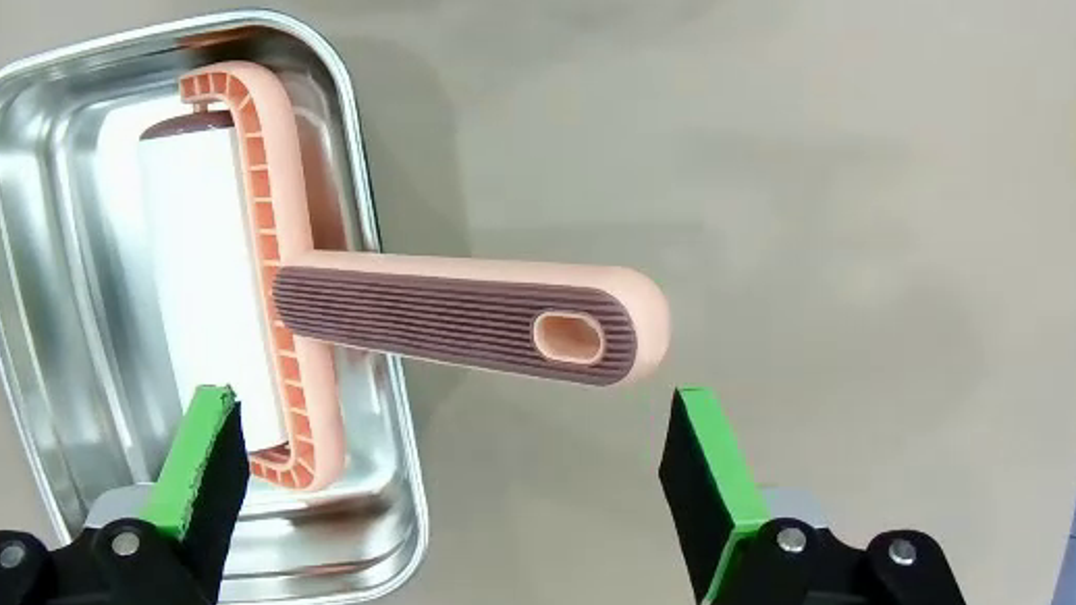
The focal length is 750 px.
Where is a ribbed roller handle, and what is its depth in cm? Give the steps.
Pixel: (472, 323)
Edges: (468, 364), (475, 258)
Size in the image = sqrt((475 - 468)^2 + (364 - 258)^2) = 106 px
Physical size ≈ 2.4 cm
Distance = focal length * physical size / size in the image = 750 * 2.4 / 106 = 17.0 cm
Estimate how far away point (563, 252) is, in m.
0.265
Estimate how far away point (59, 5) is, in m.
0.241
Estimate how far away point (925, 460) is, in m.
0.290
